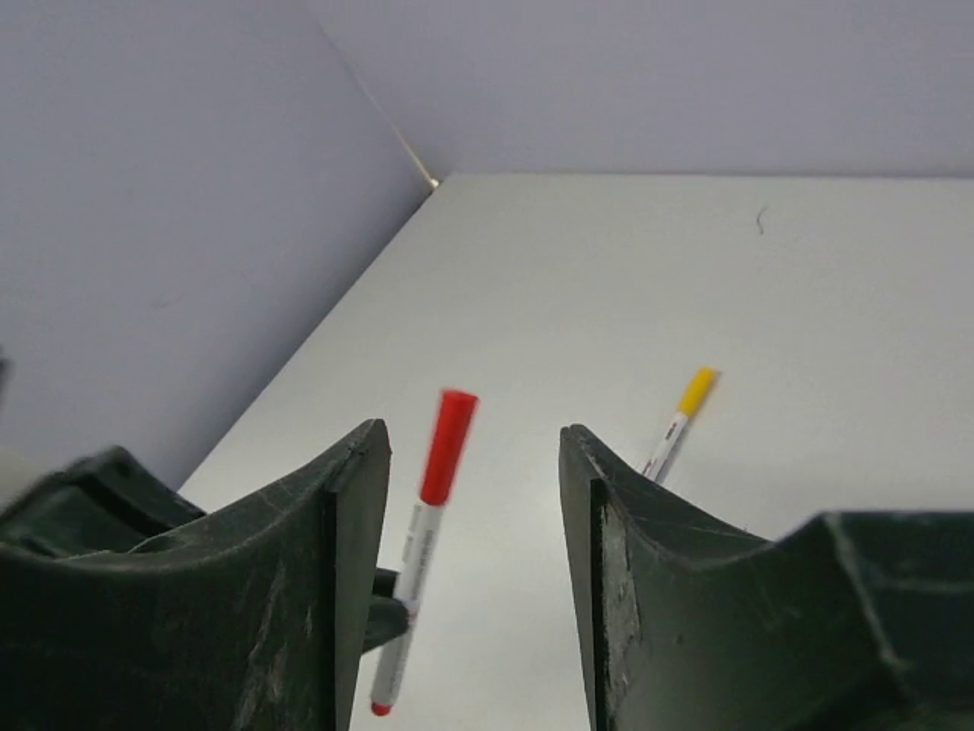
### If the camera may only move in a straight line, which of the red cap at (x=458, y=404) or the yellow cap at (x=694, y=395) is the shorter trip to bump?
the red cap

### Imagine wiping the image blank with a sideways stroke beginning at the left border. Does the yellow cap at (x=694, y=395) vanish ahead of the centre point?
no

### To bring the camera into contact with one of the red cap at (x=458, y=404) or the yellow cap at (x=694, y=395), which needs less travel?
the red cap

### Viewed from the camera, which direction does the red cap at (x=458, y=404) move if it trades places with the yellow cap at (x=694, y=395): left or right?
right

